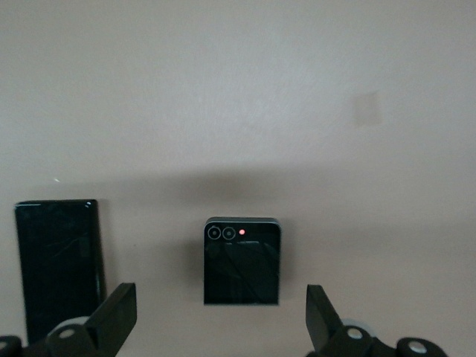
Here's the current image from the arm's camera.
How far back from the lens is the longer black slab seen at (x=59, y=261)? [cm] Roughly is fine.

27 cm.

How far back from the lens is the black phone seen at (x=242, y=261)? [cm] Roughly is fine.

27 cm.

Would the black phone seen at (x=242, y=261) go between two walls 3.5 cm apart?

No.

